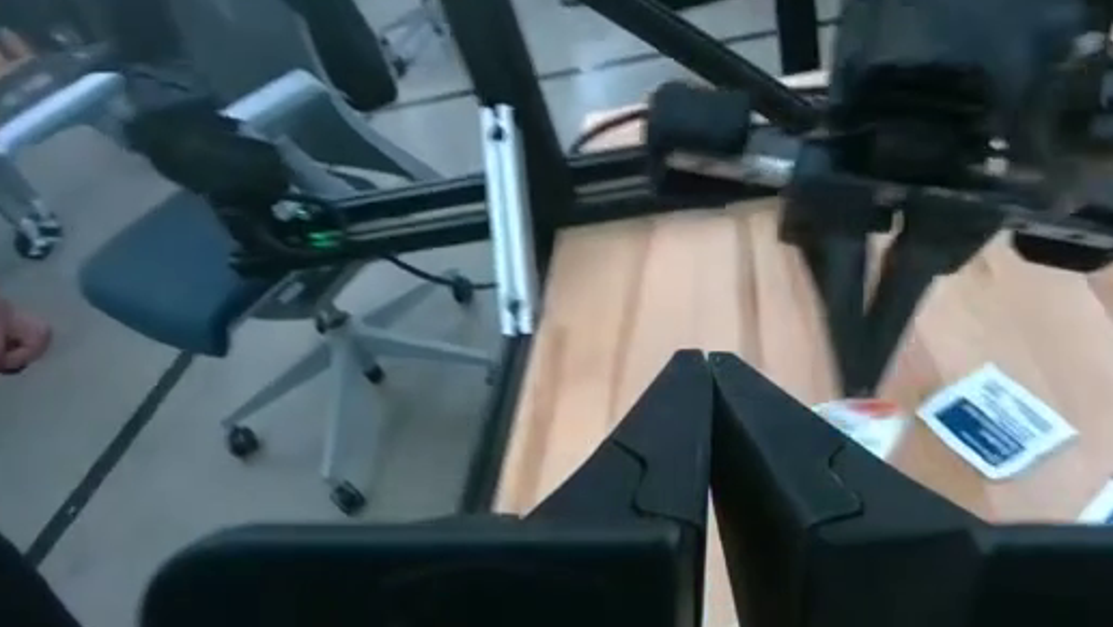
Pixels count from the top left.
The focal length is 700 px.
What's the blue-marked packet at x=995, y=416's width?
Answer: about 0.051 m
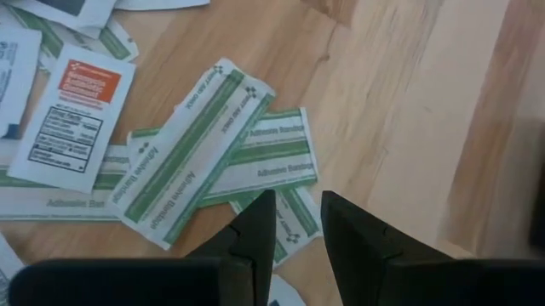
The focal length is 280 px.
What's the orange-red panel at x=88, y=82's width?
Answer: about 0.015 m
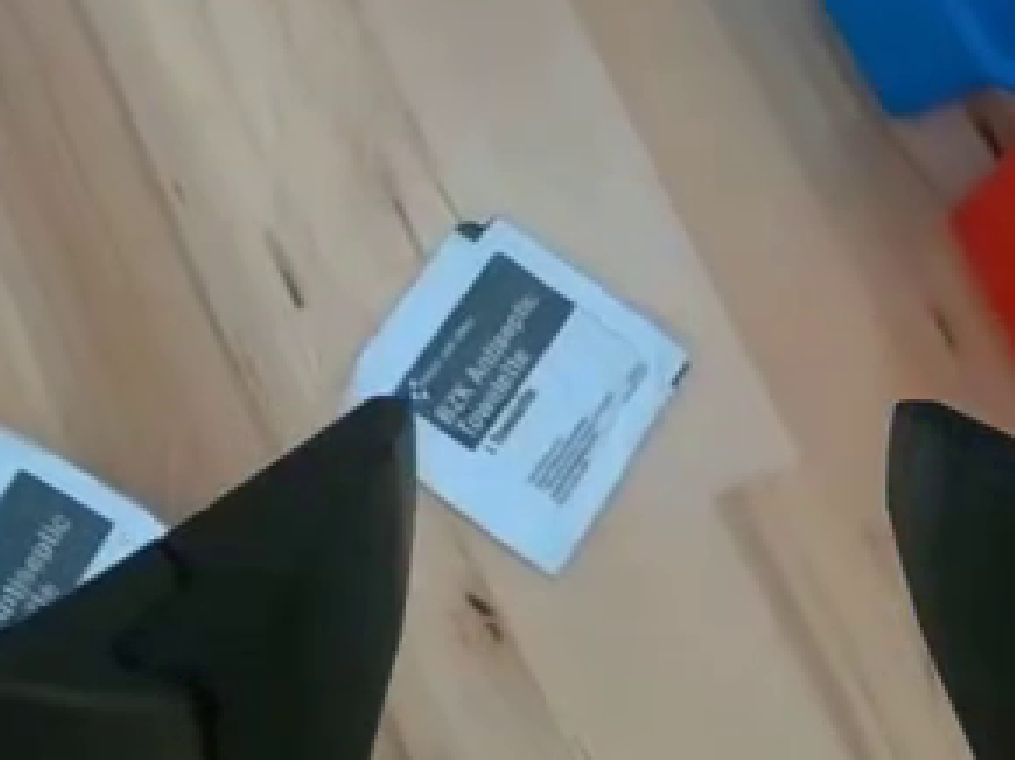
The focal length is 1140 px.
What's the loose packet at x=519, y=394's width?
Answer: about 0.057 m
